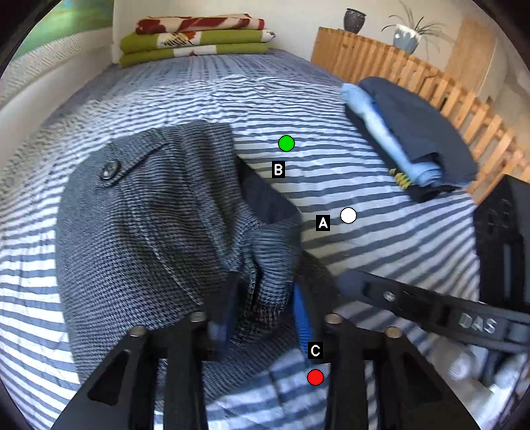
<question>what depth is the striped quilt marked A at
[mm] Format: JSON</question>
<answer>{"estimate_mm": 258}</answer>
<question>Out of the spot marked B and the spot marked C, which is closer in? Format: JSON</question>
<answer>{"estimate": "spot marked C"}</answer>
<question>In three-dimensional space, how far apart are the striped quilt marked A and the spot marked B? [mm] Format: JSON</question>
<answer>{"estimate_mm": 161}</answer>
